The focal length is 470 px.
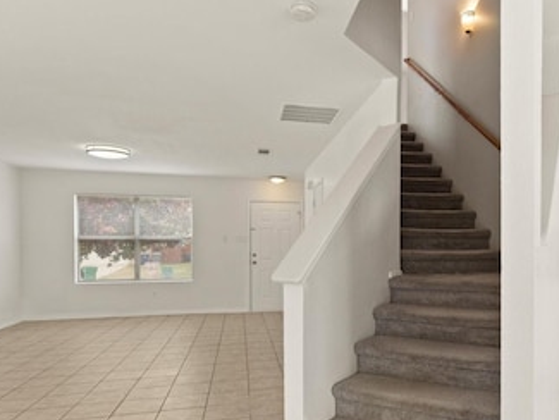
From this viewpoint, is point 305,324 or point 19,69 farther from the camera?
point 19,69

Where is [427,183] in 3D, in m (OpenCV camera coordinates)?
(1.49, -0.27, 4.53)

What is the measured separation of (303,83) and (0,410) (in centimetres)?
334

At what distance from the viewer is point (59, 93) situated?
4298 millimetres

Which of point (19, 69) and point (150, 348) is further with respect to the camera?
point (150, 348)

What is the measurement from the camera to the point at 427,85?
547cm

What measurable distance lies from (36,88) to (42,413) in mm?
2462

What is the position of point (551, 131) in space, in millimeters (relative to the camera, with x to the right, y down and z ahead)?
(1638, -477, 2606)

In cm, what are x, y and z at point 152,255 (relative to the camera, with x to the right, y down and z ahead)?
(-212, 83, 887)

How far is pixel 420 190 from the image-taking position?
178 inches

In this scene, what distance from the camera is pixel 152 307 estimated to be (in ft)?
28.7

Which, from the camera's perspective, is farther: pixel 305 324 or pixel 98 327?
pixel 98 327

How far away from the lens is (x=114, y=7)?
269 cm

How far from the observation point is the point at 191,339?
6388 millimetres

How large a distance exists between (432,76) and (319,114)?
180 cm

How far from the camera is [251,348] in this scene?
570cm

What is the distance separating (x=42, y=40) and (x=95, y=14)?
586 mm

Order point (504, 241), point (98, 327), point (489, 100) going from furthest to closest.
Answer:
1. point (98, 327)
2. point (489, 100)
3. point (504, 241)

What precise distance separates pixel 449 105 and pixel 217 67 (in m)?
2.61

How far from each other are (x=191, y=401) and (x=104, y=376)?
4.40 feet

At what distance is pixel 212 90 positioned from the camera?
158 inches

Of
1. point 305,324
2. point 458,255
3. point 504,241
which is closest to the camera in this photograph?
point 504,241

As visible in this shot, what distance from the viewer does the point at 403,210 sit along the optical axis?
4.04m
